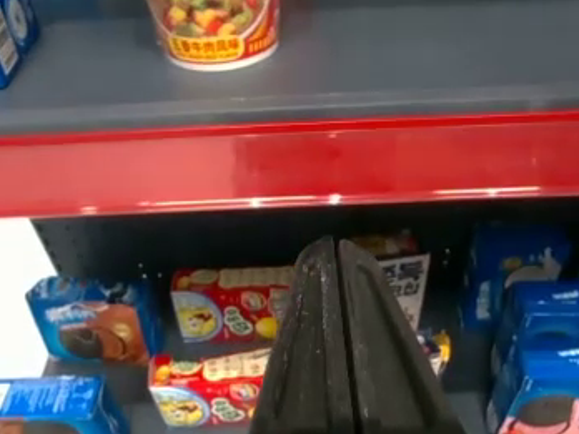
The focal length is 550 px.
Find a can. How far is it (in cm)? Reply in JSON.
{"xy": [217, 19], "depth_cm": 27.2}
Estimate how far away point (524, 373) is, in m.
0.485
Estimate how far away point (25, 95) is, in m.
0.281
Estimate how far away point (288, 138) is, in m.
0.262
